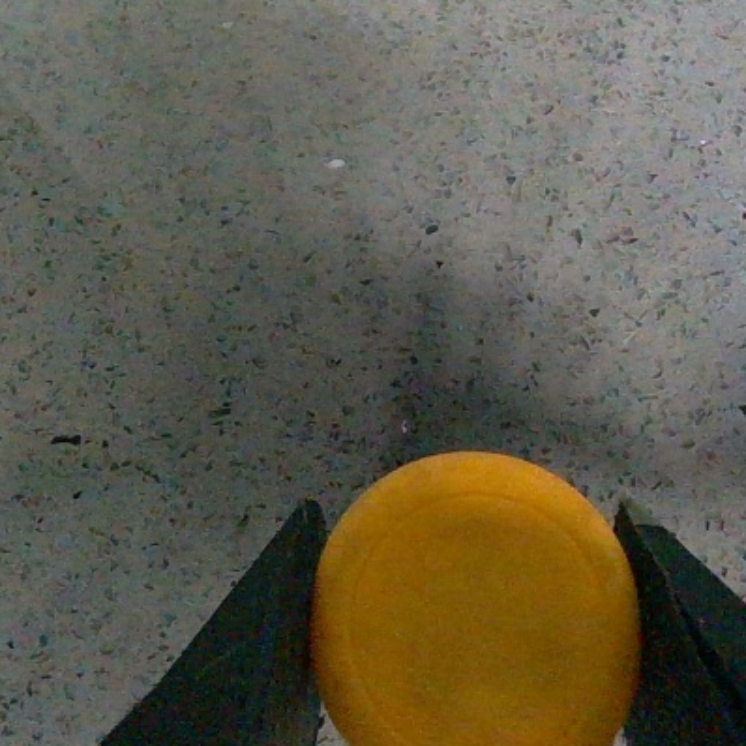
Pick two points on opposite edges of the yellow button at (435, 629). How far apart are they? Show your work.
Physical size ≈ 3.6 cm
Edge pixels: (313, 629), (638, 629)
Apparent size = 638 - 313 = 325 px
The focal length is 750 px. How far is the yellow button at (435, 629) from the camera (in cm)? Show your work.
Distance = focal length · physical size / apparent size = 750 · 3.6 / 325 = 8.3 cm
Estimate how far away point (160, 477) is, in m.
0.16
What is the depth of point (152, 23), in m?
0.20
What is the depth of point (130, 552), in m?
0.15
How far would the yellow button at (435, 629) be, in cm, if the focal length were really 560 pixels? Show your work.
Distance = focal length · physical size / apparent size = 560 · 3.6 / 325 = 6.2 cm
